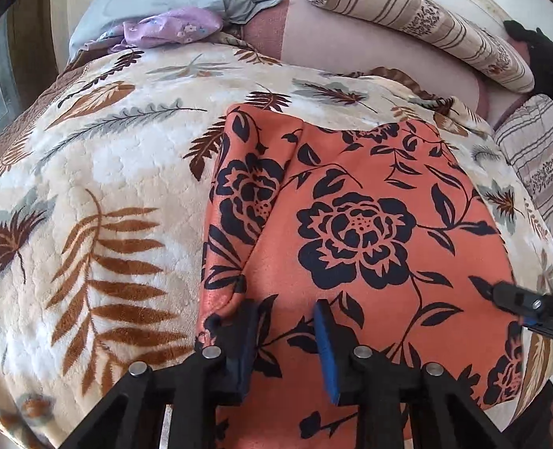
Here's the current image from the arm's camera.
What depth does the camera see pixel (119, 116) at?

Estimated at 0.259 m.

From this vantage point, how far off is pixel (116, 276)?

Maybe 0.135 m.

How far is pixel (103, 378) from where the picture was taken?

0.095 m.

How far is pixel (119, 116) located from pixel (129, 197)?

Looks like 0.173 m.

How distant is pixel (149, 73) from pixel (103, 378)?

They're about 0.479 m apart.

the depth at pixel (218, 216)?

0.132 m, roughly.

For pixel (129, 197) and pixel (417, 336), which is farther from the camera?

Pixel (129, 197), it's more distant.

